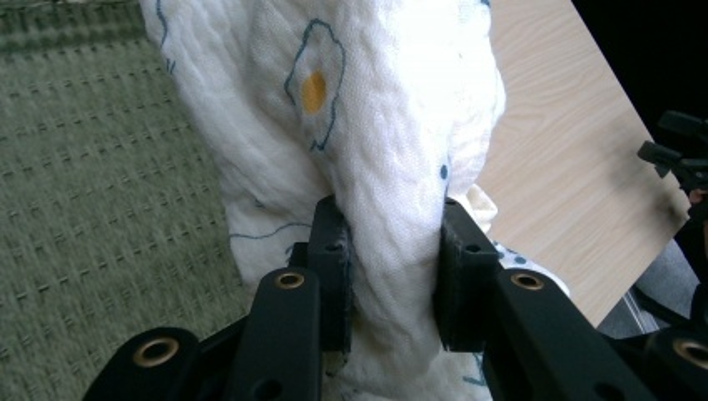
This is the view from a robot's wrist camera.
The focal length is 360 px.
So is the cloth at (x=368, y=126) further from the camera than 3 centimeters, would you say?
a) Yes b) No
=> a)
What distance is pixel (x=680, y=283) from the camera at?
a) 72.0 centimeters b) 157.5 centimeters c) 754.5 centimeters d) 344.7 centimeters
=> b)
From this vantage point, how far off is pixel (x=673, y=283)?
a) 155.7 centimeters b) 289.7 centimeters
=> a)
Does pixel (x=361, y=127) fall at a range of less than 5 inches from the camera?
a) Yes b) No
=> a)
